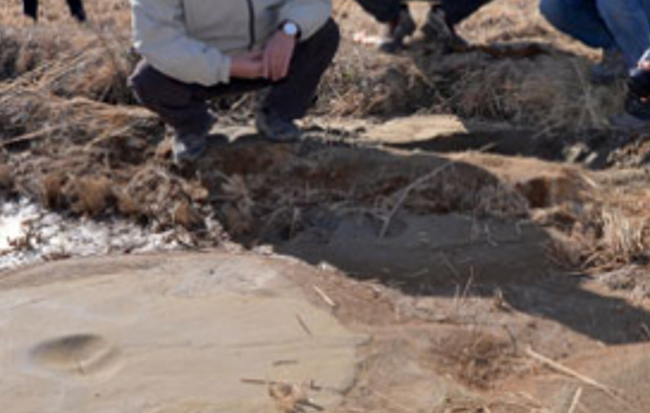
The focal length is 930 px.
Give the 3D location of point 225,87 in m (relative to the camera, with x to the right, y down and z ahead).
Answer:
(-0.43, -0.53, 4.32)

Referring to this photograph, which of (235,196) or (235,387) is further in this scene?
(235,196)

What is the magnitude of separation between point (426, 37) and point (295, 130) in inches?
55.2

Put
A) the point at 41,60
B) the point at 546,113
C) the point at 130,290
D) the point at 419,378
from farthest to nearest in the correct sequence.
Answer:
the point at 41,60 → the point at 546,113 → the point at 130,290 → the point at 419,378

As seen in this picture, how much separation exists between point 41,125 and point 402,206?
2.06 meters

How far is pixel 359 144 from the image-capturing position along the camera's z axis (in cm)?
450

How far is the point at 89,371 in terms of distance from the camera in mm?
2804

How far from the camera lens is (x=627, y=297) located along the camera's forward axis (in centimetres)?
309

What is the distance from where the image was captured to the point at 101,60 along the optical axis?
5.47 metres

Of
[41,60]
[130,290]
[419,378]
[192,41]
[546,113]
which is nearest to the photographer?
[419,378]

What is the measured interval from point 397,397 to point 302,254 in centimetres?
122

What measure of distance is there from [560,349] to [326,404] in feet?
2.54

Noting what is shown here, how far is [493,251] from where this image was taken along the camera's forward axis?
348 cm

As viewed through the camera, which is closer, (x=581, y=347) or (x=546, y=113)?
(x=581, y=347)

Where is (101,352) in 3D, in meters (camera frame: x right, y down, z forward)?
(-0.66, 0.44, 2.91)

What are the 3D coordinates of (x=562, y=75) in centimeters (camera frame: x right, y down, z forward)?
(127, -71, 490)

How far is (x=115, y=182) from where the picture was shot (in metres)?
4.34

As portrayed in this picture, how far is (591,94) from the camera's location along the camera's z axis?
4690mm

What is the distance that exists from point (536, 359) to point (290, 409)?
760 mm

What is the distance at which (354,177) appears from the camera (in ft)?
13.6

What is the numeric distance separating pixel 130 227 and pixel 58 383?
4.46 ft

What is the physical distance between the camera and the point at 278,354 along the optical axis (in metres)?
2.81
